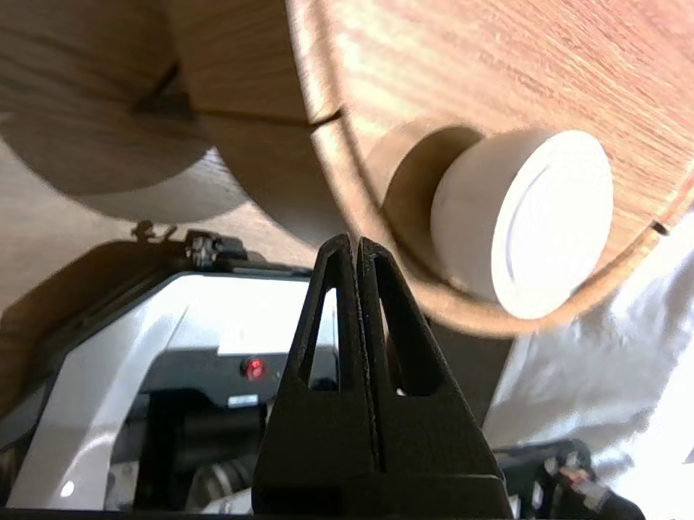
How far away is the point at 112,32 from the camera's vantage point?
0.70 metres

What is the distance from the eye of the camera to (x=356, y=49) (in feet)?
0.61

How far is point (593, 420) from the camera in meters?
0.73

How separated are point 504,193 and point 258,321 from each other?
0.48 m

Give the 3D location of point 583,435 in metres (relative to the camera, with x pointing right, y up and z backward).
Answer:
(0.356, -0.265, -0.731)

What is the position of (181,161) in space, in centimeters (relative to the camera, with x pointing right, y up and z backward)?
(-29.0, 17.2, -80.2)

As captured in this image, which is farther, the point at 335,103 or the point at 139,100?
the point at 139,100

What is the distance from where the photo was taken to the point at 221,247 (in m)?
0.67

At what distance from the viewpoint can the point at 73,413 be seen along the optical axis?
52.9cm

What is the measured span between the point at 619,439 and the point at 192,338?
2.013 ft

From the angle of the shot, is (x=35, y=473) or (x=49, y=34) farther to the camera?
(x=49, y=34)

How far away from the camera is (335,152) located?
7.54 inches

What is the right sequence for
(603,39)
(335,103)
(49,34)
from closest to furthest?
(335,103)
(603,39)
(49,34)

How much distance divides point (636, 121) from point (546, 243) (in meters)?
0.19

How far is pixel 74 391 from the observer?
52.5cm

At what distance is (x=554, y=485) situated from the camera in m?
0.60

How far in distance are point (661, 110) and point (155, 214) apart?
0.71 metres

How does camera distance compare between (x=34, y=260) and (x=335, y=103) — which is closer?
(x=335, y=103)

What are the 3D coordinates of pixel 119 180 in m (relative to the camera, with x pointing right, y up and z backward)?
(-0.374, 0.132, -0.750)

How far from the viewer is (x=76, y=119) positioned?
0.69m

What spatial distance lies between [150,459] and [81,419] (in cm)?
16.0

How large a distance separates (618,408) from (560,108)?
1.928ft

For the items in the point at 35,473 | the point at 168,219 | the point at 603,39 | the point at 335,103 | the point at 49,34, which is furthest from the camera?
the point at 168,219
